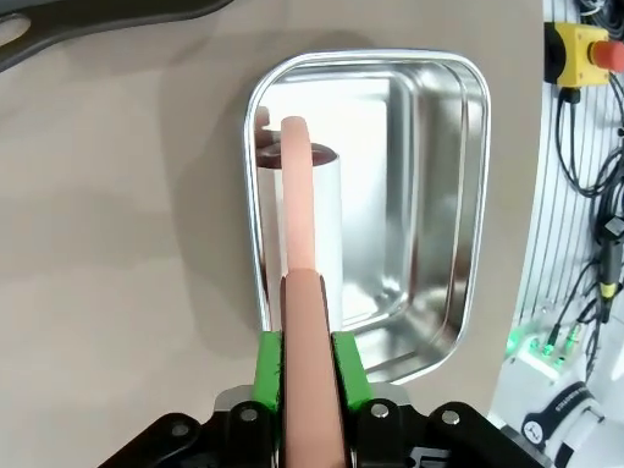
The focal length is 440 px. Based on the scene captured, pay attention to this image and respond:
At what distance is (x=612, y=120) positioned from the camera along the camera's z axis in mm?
574

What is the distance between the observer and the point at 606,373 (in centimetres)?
83.5

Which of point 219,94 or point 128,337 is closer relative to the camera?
point 219,94

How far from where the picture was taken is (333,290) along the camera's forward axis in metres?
0.20

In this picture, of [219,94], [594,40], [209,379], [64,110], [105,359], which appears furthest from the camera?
[594,40]

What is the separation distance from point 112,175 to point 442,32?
0.20 meters

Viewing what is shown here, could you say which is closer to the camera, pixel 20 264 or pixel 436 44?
pixel 20 264

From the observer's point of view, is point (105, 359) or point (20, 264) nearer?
point (20, 264)

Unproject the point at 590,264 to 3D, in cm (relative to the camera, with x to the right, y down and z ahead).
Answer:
(48.8, 5.2, 67.0)

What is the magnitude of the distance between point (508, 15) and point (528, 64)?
0.132 feet

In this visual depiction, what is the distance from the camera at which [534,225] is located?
0.57 m

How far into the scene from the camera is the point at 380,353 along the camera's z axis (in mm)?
273

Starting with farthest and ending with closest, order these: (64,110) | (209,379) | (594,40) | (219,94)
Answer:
(594,40)
(209,379)
(219,94)
(64,110)

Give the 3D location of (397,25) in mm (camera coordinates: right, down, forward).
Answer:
(49, -119, 230)

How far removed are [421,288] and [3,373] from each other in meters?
0.27

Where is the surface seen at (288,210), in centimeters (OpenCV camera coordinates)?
(-0.8, -0.8, 15.8)

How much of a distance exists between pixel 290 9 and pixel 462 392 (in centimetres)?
35.3

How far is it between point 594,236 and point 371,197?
1.929 feet

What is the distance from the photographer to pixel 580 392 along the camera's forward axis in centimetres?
54.3

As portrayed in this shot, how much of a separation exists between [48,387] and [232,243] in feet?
0.47

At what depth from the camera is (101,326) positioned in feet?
0.73

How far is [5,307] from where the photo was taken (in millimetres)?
195

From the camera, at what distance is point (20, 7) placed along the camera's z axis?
0.495 ft
